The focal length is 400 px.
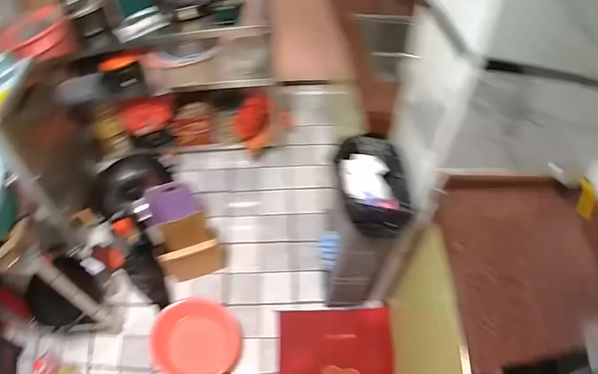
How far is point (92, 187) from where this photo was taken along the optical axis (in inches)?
70.70

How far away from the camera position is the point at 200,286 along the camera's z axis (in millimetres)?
1556

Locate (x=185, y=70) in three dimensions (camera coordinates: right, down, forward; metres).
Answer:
(-0.501, -0.540, 1.703)

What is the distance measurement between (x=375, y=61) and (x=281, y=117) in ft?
2.024

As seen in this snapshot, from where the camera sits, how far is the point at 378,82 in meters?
1.358

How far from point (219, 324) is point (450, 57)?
3.725ft

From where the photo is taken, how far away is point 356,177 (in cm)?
114.1

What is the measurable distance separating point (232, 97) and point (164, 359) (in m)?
1.172

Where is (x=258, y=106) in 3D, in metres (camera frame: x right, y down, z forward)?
(-0.182, -0.372, 1.809)

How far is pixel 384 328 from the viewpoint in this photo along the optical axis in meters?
1.437

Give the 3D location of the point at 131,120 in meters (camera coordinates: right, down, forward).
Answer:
(-0.794, -0.335, 1.778)

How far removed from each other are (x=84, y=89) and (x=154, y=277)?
0.938 metres

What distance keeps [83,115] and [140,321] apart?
100.7cm

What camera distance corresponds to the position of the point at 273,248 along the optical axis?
1.765 meters

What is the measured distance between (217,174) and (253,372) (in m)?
0.915

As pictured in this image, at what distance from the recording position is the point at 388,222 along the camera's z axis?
3.490 ft

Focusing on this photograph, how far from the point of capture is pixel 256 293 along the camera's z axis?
1.569 m

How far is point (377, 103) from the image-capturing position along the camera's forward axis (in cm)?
133.8
